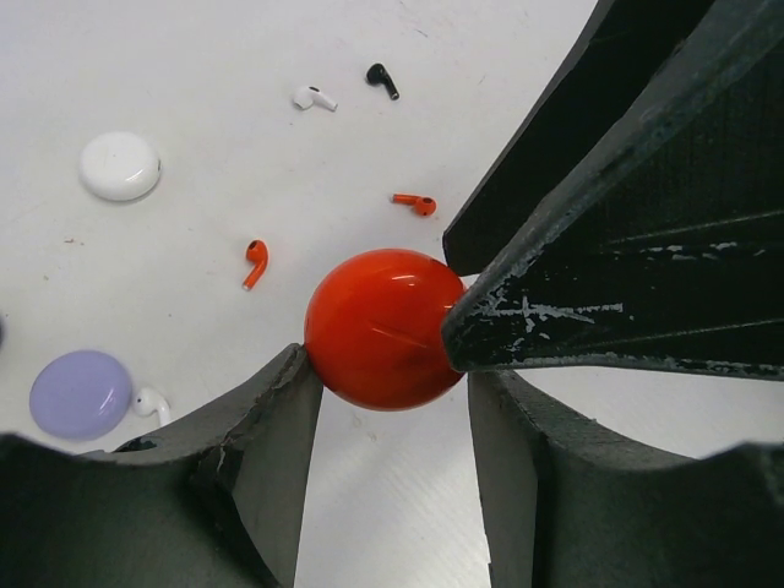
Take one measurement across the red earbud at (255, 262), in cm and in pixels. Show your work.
Actual size ≈ 3.1 cm
Edge pixels: (254, 286), (258, 238)
Size in pixels = √((258 − 254)² + (286 − 238)²) = 48 px
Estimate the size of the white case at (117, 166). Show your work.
Actual size ≈ 4.9 cm
Edge pixels: (79, 166), (159, 166)
Size in pixels = 159 − 79 = 80 px
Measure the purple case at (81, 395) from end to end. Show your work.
Actual size ≈ 4.9 cm
Edge pixels: (81, 350), (81, 440)
Size in pixels = 440 − 350 = 90 px
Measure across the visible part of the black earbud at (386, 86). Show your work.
Actual size ≈ 3.4 cm
Edge pixels: (369, 69), (399, 98)
Size in pixels = √((399 − 369)² + (98 − 69)²) = 42 px
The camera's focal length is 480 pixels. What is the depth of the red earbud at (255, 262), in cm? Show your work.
Depth = focal length × actual size ÷ size in pixels = 480 × 3.1 ÷ 48 = 31.0 cm
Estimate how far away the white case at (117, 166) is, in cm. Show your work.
Depth = focal length × actual size ÷ size in pixels = 480 × 4.9 ÷ 80 = 29.4 cm
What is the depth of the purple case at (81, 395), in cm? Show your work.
Depth = focal length × actual size ÷ size in pixels = 480 × 4.9 ÷ 90 = 26.1 cm
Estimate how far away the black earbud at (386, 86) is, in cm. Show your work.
Depth = focal length × actual size ÷ size in pixels = 480 × 3.4 ÷ 42 = 38.9 cm
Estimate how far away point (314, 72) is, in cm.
38.1
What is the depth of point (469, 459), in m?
0.292
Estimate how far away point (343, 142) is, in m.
0.361
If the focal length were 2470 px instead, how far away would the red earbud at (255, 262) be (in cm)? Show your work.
Depth = focal length × actual size ÷ size in pixels = 2470 × 3.1 ÷ 48 = 159.5 cm
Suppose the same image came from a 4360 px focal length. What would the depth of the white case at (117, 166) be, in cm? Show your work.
Depth = focal length × actual size ÷ size in pixels = 4360 × 4.9 ÷ 80 = 267.1 cm
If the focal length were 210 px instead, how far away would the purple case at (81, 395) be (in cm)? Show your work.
Depth = focal length × actual size ÷ size in pixels = 210 × 4.9 ÷ 90 = 11.4 cm
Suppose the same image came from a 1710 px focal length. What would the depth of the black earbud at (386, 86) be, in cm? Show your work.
Depth = focal length × actual size ÷ size in pixels = 1710 × 3.4 ÷ 42 = 138.4 cm
